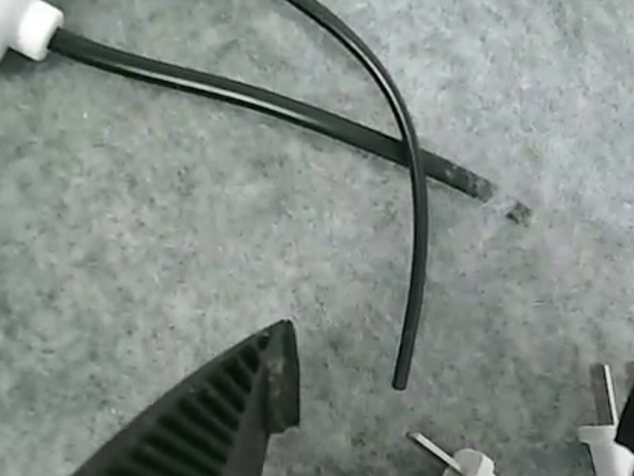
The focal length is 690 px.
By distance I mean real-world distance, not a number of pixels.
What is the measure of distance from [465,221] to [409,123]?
3.0cm

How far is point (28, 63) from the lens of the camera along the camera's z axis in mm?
153

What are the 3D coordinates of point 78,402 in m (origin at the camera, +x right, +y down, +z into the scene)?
(-0.048, 0.033, 0.142)

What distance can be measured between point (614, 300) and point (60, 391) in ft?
0.464

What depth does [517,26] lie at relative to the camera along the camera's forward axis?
0.196 meters

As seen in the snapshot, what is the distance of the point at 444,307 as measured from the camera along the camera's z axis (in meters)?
0.170

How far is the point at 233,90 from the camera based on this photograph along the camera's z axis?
0.160m

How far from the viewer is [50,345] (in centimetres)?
14.2

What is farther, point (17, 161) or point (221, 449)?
point (17, 161)

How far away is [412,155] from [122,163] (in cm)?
6.9

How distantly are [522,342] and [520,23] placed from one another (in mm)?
91

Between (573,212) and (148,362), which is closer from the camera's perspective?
(148,362)

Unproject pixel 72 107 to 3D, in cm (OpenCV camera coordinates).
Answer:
(-5.4, -2.9, 15.3)

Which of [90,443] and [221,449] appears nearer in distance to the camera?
[221,449]

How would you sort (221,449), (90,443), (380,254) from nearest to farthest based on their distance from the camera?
(221,449), (90,443), (380,254)

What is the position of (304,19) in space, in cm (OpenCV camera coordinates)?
(-0.3, -5.6, 17.5)

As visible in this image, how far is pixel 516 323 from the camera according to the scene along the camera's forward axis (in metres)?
0.176

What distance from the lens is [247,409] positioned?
0.362ft

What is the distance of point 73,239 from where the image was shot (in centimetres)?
14.8

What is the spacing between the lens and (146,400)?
0.146 metres

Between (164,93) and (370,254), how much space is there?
0.061m

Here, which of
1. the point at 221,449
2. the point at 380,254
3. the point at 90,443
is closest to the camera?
the point at 221,449
